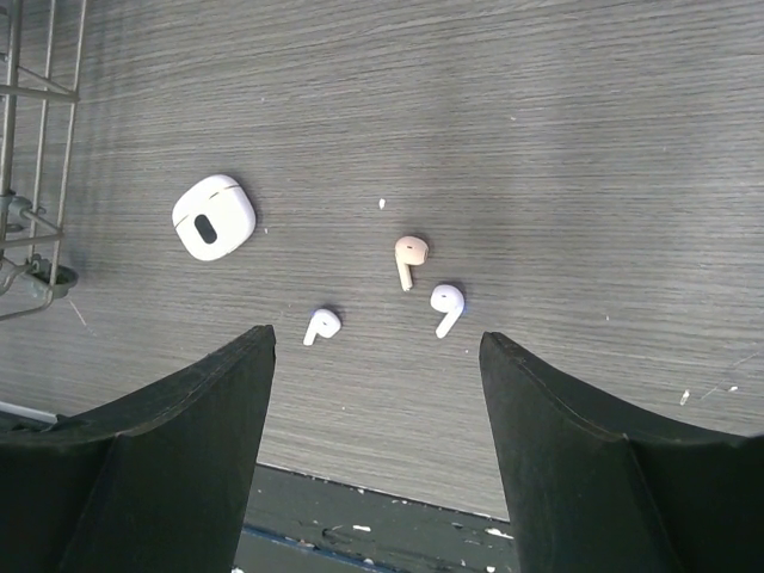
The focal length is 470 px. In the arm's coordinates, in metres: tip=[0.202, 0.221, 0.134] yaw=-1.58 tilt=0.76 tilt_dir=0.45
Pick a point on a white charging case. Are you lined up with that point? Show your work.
White charging case: pixel (213, 215)
Where the gripper would land if it went straight down: (461, 278)
Offset right in the picture ≈ -0.144 m
Offset up in the picture ≈ 0.031 m
Picture right, in the arm's axes = (cos(yaw), sin(yaw)) = (cos(-1.58), sin(-1.58)) = (-0.009, -1.000)
Picture up, in the arm's axes = (-sin(yaw), cos(yaw)) = (1.000, -0.009)
Move = offset right × picture right + offset up × picture up = -0.144 × (-0.009, -1.000) + 0.031 × (1.000, -0.009) = (0.032, 0.144) m
Goal = tip + move = (0.202, 0.221) + (0.032, 0.144) = (0.234, 0.365) m
Distance to move = √(0.032² + 0.144²) = 0.148 m
Lined up (within 0.02 m)? 0.148 ≥ 0.02, so no
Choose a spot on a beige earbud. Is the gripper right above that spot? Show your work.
Beige earbud: pixel (412, 250)
Where the gripper would land if it went straight down: (461, 278)
Offset right in the picture ≈ -0.025 m
Offset up in the picture ≈ 0.015 m
Picture right, in the arm's axes = (cos(yaw), sin(yaw)) = (cos(-1.58), sin(-1.58)) = (-0.009, -1.000)
Picture up, in the arm's axes = (-sin(yaw), cos(yaw)) = (1.000, -0.009)
Move = offset right × picture right + offset up × picture up = -0.025 × (-0.009, -1.000) + 0.015 × (1.000, -0.009) = (0.015, 0.025) m
Goal = tip + move = (0.202, 0.221) + (0.015, 0.025) = (0.217, 0.246) m
Distance to move = √(0.015² + 0.025²) = 0.029 m
Lined up (within 0.02 m)? 0.029 ≥ 0.02, so no
